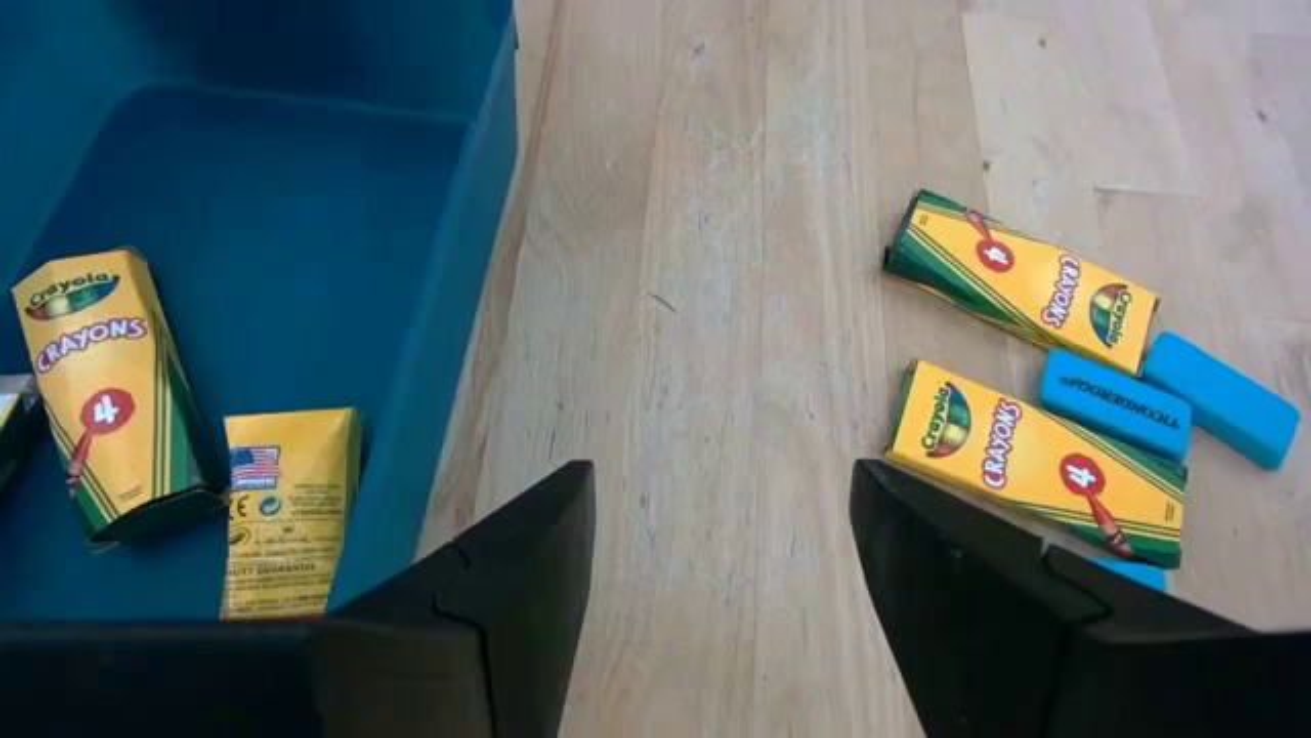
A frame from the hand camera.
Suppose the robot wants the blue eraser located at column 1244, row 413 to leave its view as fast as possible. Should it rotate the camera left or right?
Left.
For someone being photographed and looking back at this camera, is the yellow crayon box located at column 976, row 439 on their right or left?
Left.
